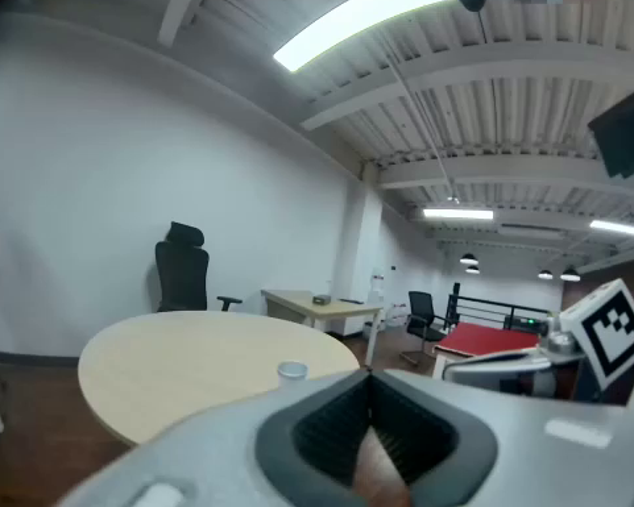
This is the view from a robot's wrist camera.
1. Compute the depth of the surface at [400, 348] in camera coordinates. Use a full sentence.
The estimated depth of the surface at [400, 348] from the camera is 239.7 centimeters.
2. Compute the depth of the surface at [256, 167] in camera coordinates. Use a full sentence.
The estimated depth of the surface at [256, 167] from the camera is 183.5 centimeters.
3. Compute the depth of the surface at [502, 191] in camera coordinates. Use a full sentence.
The estimated depth of the surface at [502, 191] from the camera is 219.8 centimeters.
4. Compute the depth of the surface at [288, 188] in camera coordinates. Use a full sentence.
The estimated depth of the surface at [288, 188] from the camera is 208.5 centimeters.
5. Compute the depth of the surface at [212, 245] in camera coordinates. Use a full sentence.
The estimated depth of the surface at [212, 245] from the camera is 165.7 centimeters.
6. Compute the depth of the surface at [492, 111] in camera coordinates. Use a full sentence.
The estimated depth of the surface at [492, 111] from the camera is 116.6 centimeters.
